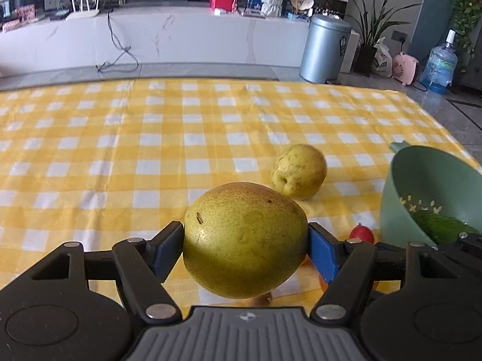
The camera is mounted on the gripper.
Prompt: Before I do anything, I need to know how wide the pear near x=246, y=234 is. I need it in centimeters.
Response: 5.7

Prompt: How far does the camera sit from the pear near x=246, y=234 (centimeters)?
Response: 11.7

